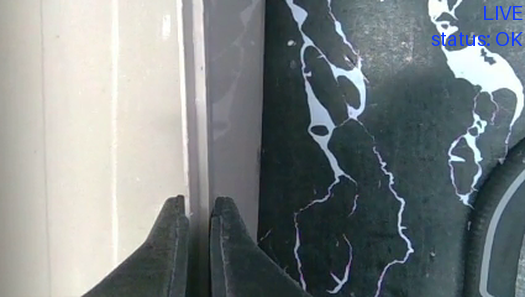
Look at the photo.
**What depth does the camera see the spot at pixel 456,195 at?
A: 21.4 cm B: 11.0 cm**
A

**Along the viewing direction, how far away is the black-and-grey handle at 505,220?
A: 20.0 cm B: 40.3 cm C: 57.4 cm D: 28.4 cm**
A

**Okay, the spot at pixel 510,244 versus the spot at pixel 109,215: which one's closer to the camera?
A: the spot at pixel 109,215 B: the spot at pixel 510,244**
B

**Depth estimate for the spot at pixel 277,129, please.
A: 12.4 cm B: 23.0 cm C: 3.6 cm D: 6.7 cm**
B

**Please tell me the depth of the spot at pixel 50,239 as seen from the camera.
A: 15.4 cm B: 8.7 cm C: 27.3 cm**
C

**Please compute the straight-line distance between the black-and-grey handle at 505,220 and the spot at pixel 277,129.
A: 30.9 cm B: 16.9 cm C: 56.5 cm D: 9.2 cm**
D

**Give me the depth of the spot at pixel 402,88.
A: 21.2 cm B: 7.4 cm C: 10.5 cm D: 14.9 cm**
A

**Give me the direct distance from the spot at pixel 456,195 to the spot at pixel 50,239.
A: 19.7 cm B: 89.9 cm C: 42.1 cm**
A

